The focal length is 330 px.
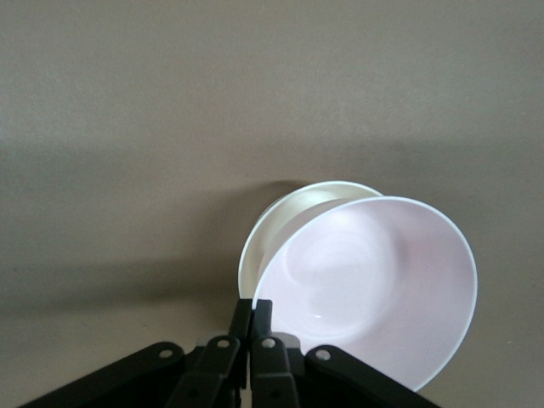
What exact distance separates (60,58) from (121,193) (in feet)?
0.278

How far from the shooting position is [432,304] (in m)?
0.174

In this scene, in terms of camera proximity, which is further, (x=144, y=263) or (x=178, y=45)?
(x=144, y=263)

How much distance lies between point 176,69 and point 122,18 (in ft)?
0.131

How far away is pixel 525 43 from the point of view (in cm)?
24.7

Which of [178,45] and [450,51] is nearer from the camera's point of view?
[178,45]

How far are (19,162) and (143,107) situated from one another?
0.080m

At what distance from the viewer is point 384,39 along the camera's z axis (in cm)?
22.5

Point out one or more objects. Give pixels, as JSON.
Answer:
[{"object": "white bowl", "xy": [280, 223]}]

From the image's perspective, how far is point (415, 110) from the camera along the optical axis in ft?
0.785

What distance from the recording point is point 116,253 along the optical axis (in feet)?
0.714

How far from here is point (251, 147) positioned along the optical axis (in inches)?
8.71

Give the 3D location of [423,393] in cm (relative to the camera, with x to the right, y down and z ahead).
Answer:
(13.4, 16.7, 29.3)

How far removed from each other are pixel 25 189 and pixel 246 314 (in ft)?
0.529

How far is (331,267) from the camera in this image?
0.190 m

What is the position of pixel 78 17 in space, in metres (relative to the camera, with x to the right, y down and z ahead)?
(-0.113, -0.110, 0.188)

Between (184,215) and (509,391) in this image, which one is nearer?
(184,215)

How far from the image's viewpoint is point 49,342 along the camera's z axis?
0.220 m
